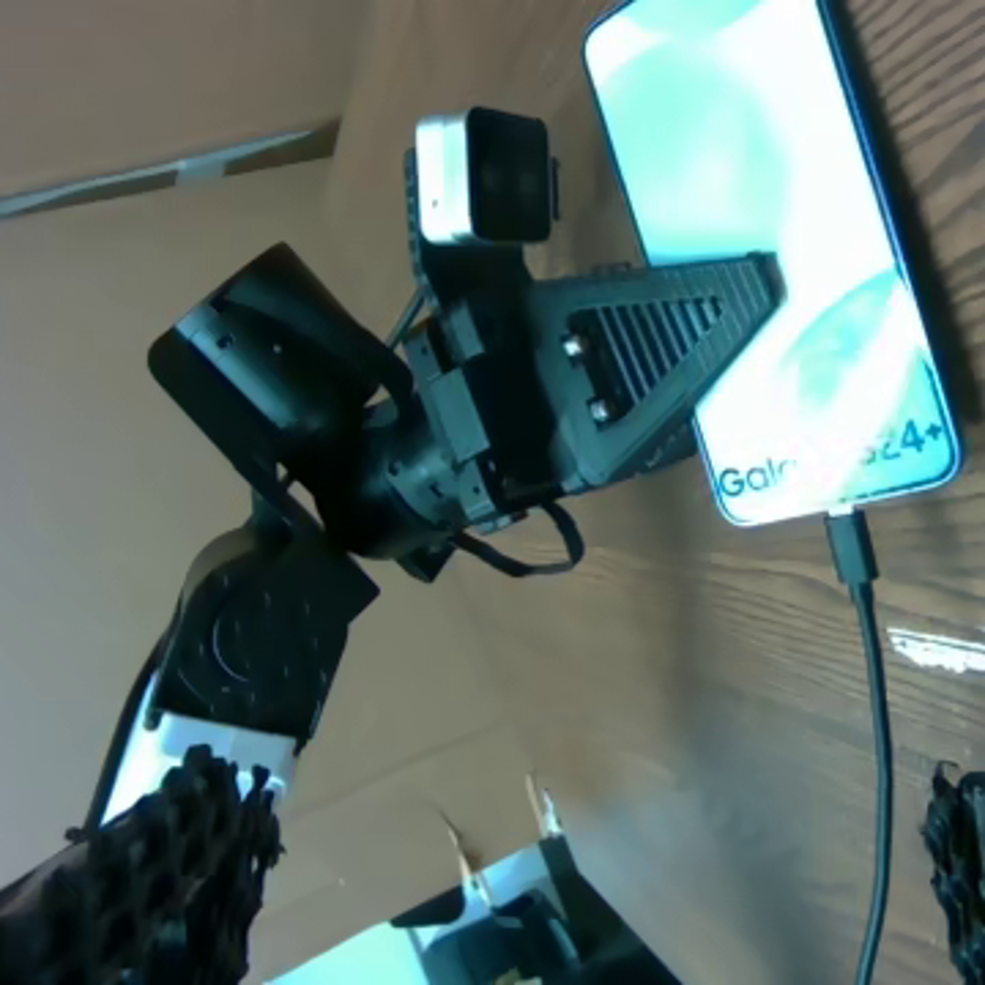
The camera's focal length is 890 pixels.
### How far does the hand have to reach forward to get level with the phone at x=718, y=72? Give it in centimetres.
About 21.4 centimetres, forward only.

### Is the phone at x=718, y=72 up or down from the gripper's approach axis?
Move up.

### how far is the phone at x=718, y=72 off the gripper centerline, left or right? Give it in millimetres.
From here, 28 millimetres right.

